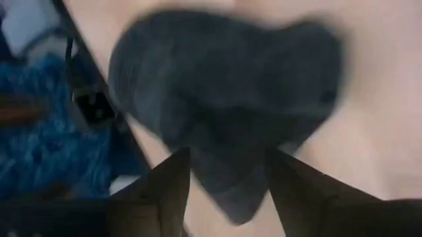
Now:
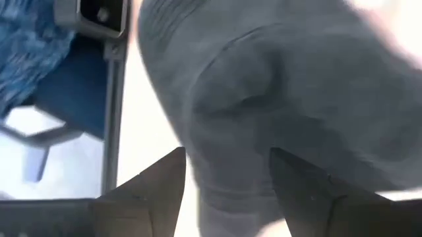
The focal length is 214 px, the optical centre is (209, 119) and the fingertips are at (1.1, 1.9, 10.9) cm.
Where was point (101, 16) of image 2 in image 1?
[97, 114]
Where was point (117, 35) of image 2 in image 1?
[114, 117]
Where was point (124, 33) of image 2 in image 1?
[118, 114]
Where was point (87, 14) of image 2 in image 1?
[91, 118]
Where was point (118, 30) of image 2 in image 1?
[113, 114]
